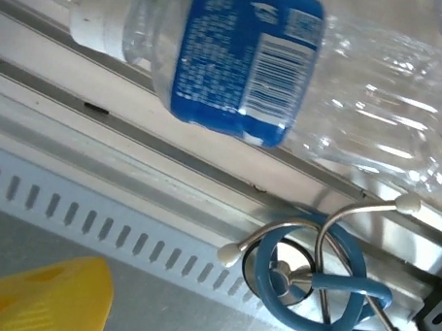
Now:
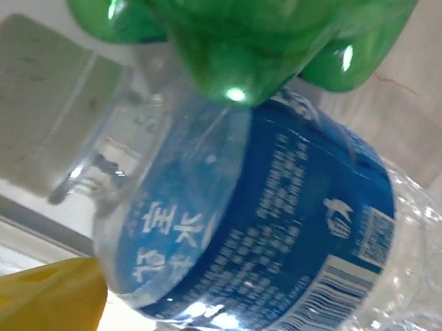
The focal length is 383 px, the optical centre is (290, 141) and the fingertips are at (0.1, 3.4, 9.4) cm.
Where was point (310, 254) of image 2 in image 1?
[248, 32]
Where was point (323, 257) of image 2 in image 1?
[257, 34]
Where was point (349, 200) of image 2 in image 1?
[274, 4]
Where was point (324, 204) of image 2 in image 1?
[251, 4]
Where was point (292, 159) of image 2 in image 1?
out of view
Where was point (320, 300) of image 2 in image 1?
[268, 67]
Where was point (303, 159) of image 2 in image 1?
out of view
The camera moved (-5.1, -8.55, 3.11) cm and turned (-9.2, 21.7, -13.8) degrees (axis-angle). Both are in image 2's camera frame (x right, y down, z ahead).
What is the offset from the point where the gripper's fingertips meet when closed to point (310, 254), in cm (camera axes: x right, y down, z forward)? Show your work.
Same point in image 1: (248, 32)
Lens distortion: small
With the camera's turn undone = (248, 32) rotated by (9.2, -21.7, 13.8) degrees = (122, -83)
Parallax in y = -83 - 254 = -337 px
Pixels from centre = -83 - 141 = -224 px
Depth = (focal length * move down - pixels from centre * move ahead) / parallax = (383 * (-8.55) - (-224) * 3.11) / (-337) = (-3274.65 - (-696.64)) / (-337) = -2578.01 / (-337) = 7.6 cm
Right of the camera = (x - centre x) * depth / focal length = (310 - 290) * 7.6 / 383 = 0.4 cm
Down from the camera = (y - centre y) * depth / focal length = (254 - 141) * 7.6 / 383 = 2.2 cm
From the fingertips = (right, down, depth) - fingertips = (0.4, 2.2, 7.6) - (0.1, 3.4, 9.4) = (0.3, -1.2, -1.8) cm
Is that point where the fingertips would close? maybe
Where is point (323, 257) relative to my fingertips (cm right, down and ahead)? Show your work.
Same point in image 1: (257, 34)
Lens distortion: small
With the camera's turn undone = (257, 34) rotated by (9.2, -21.7, 13.8) degrees = (133, -77)
Parallax in y = -77 - 257 = -334 px
Pixels from centre = -77 - 141 = -218 px
Depth = (focal length * move down - pixels from centre * move ahead) / parallax = (383 * (-8.55) - (-218) * 3.11) / (-334) = (-3274.65 - (-677.98)) / (-334) = -2596.67 / (-334) = 7.8 cm
Right of the camera = (x - centre x) * depth / focal length = (323 - 290) * 7.8 / 383 = 0.7 cm
Down from the camera = (y - centre y) * depth / focal length = (257 - 141) * 7.8 / 383 = 2.4 cm
From the fingertips = (right, down, depth) - fingertips = (0.7, 2.4, 7.8) - (0.1, 3.4, 9.4) = (0.6, -1.0, -1.6) cm
Is that point where the fingertips would close? maybe
